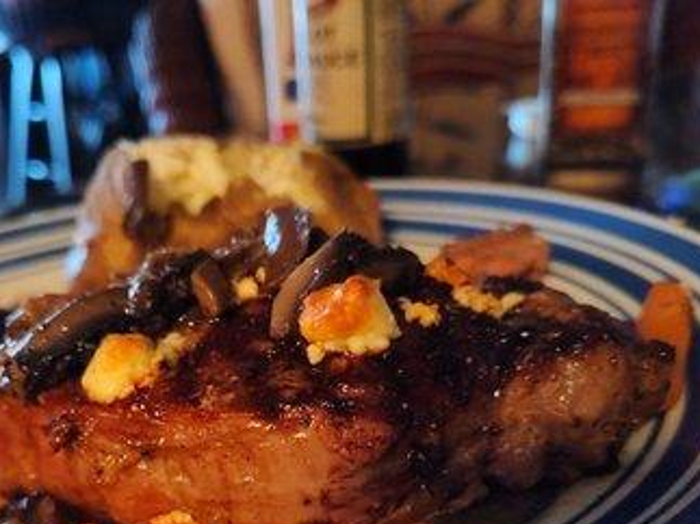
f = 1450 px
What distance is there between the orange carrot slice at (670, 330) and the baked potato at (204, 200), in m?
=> Looks like 0.152 m.
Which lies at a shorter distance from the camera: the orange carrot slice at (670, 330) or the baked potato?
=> Pretty sure it's the orange carrot slice.
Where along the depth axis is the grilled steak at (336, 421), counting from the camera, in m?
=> Approximately 0.299 m.
